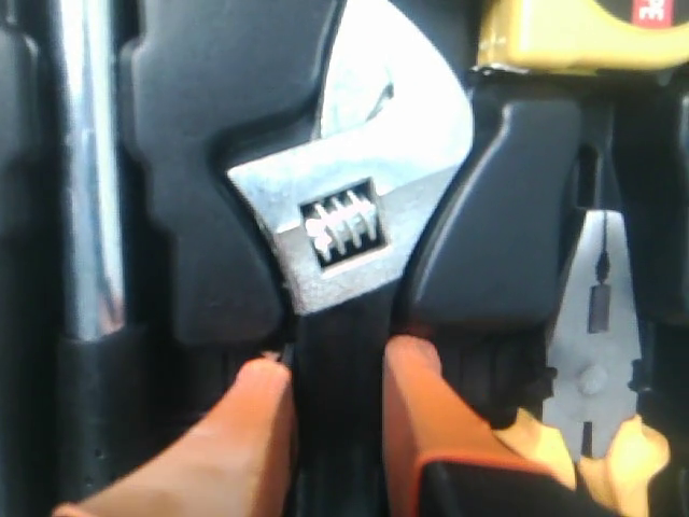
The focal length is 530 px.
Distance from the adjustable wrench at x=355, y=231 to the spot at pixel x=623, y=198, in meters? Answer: 0.060 meters
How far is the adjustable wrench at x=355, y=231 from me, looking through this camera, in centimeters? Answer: 10.1 centimeters
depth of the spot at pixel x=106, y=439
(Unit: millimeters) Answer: 98 millimeters
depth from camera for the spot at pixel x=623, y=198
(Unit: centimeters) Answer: 11.5 centimeters
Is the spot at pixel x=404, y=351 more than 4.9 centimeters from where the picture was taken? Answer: Yep
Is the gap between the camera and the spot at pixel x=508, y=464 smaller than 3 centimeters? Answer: Nope
